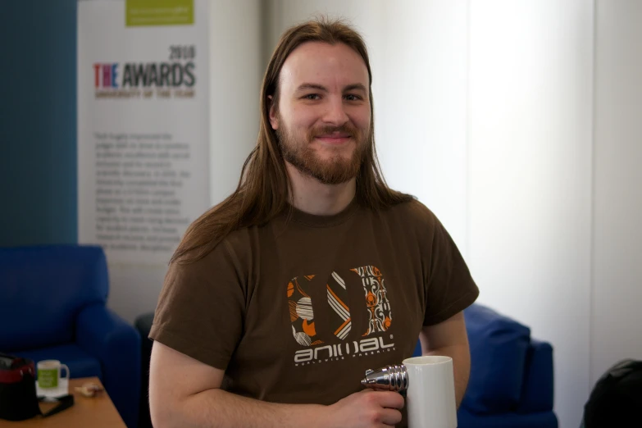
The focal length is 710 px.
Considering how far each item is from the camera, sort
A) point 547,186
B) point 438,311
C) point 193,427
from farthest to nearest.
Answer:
point 547,186 → point 438,311 → point 193,427

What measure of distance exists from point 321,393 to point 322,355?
0.07 metres

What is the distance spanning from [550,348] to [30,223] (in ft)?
12.1

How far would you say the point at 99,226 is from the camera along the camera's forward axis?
182 inches

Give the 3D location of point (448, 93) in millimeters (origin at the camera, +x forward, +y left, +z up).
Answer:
(3348, -600, 568)

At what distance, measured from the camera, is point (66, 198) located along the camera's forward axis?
196 inches

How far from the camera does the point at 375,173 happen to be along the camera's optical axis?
1629mm

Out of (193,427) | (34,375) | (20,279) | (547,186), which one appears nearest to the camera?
(193,427)

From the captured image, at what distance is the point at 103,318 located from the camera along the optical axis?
3.92 m

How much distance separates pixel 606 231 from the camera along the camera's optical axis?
2.49 metres

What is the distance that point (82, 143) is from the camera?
15.3 feet

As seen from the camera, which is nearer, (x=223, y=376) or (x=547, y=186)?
(x=223, y=376)

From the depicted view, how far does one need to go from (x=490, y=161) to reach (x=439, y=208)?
1.52ft

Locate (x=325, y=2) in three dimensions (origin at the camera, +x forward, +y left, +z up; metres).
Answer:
(4.40, -0.03, 1.31)

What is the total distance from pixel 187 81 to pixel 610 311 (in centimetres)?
300

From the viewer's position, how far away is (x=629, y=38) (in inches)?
93.0

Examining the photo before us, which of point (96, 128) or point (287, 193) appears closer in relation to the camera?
point (287, 193)

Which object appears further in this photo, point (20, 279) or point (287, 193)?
point (20, 279)

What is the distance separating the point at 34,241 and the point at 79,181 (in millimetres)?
623

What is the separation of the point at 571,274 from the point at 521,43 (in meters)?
0.94

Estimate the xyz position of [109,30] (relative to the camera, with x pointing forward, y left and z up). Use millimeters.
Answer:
(4566, 1354, 1173)

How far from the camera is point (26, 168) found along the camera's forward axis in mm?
4840

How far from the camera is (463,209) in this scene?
329cm
